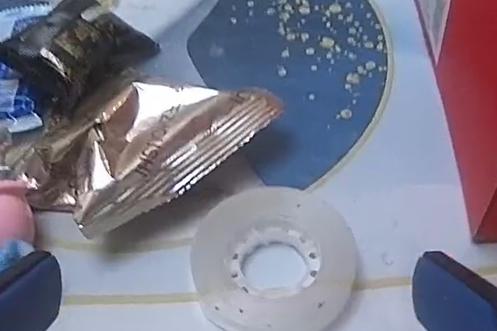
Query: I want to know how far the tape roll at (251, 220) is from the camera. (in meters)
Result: Around 0.230 m.
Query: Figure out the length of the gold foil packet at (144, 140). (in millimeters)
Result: My estimate is 97 mm.
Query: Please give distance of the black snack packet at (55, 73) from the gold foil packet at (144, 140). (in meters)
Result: 0.059 m
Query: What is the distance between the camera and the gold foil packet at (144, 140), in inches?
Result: Somewhere near 9.0 in.
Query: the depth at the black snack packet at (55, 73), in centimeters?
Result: Looks like 25.7 cm.
